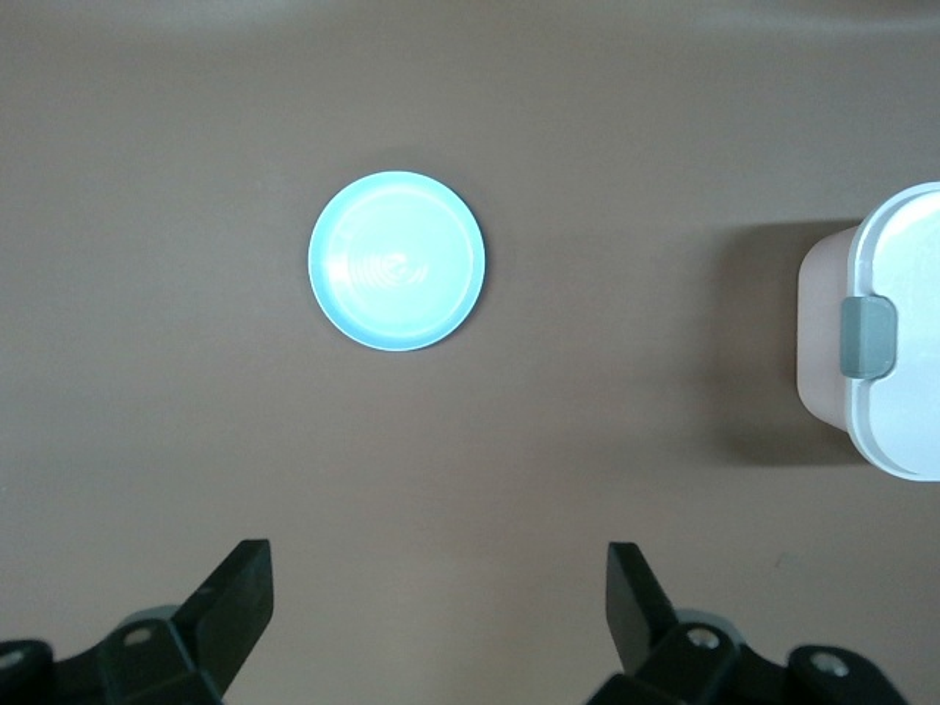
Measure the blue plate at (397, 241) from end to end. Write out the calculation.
Physical size ~ 18.6 cm
Edge pixels: (396, 172), (396, 350)
Size in pixels = 350 - 172 = 178 px
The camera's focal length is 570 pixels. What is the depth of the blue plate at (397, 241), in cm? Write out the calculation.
Depth = focal length * physical size / size in pixels = 570 * 18.6 / 178 = 59.6 cm
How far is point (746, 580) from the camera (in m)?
0.624
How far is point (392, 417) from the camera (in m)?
0.626
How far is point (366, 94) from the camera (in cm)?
60.0
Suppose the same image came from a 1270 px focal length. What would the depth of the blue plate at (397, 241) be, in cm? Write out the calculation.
Depth = focal length * physical size / size in pixels = 1270 * 18.6 / 178 = 132.7 cm
